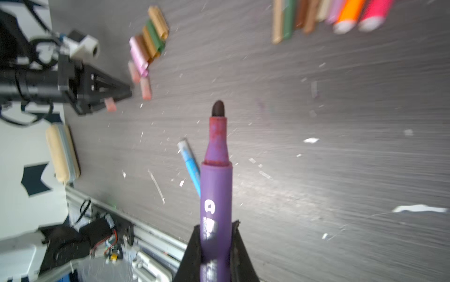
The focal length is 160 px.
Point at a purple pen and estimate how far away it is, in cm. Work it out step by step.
Pixel: (213, 228)
Opposite edges: (200, 191), (232, 191)
Span in pixels = 232 - 200 = 32 px
True span ≈ 1.3 cm
Depth = focal length × true span / span in pixels = 160 × 1.3 / 32 = 6.5 cm
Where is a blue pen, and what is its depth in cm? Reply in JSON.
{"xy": [183, 146], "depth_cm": 28.4}
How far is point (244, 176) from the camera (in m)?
0.242
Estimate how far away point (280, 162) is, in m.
0.215
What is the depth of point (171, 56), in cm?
28.4
